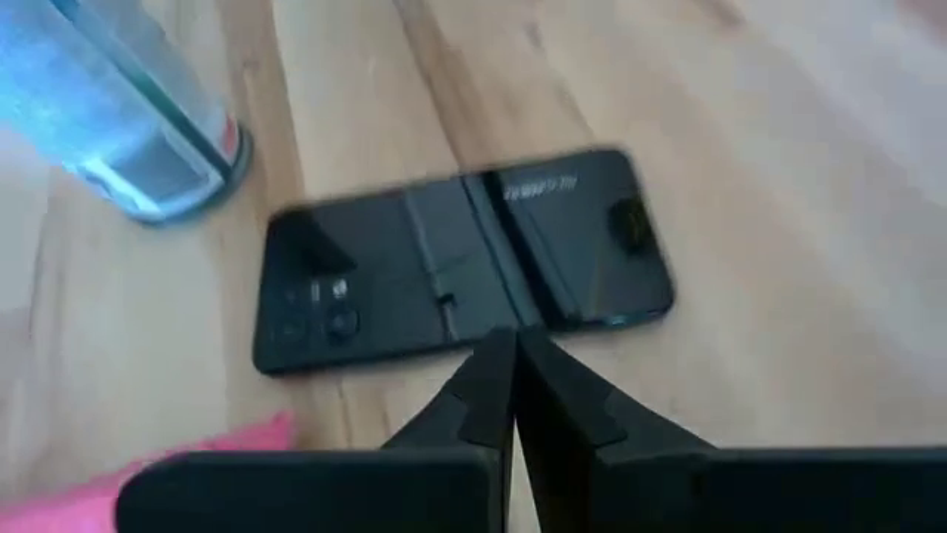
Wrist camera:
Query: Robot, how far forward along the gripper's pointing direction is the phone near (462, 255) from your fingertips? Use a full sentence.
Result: The axial distance from the jaws to the phone near (462, 255) is 7.4 cm.
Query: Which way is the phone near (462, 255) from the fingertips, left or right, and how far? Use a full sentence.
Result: The TCP must translate sideways to align with the phone near (462, 255), by 1.4 cm left.
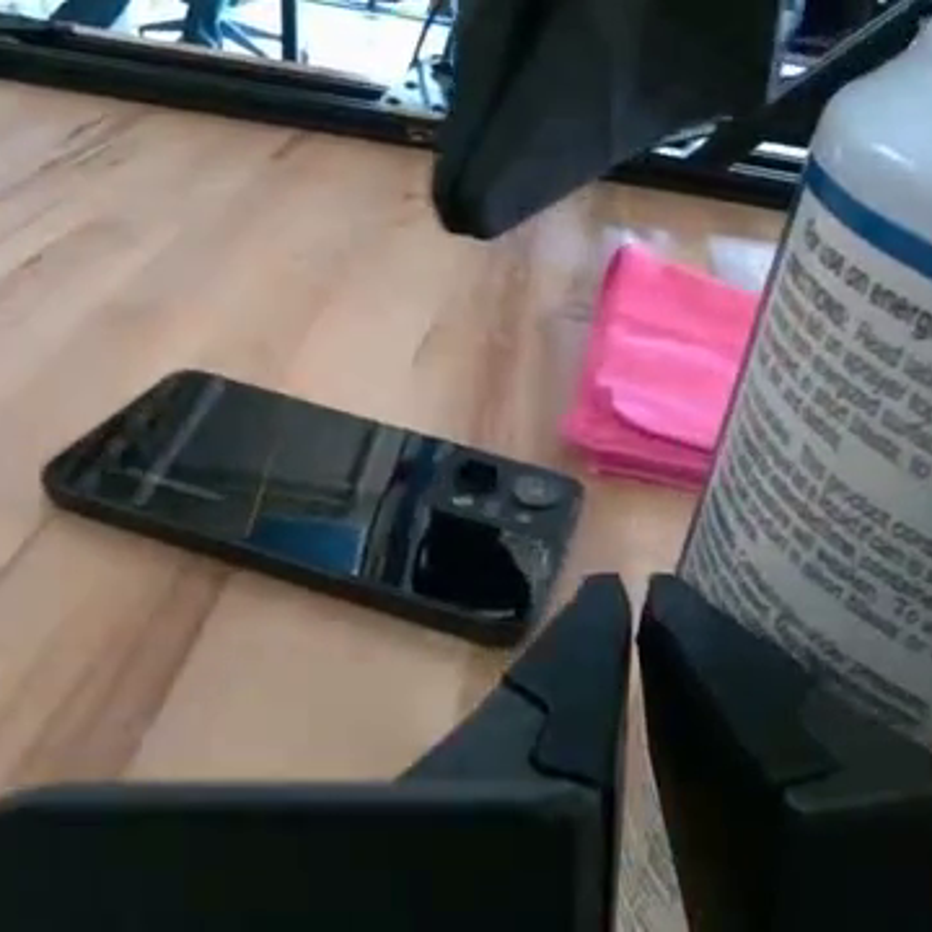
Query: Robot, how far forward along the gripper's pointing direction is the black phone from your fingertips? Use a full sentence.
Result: The axial distance from the jaws to the black phone is 13.9 cm.
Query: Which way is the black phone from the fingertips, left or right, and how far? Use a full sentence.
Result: The TCP must translate sideways to align with the black phone, by 8.6 cm left.
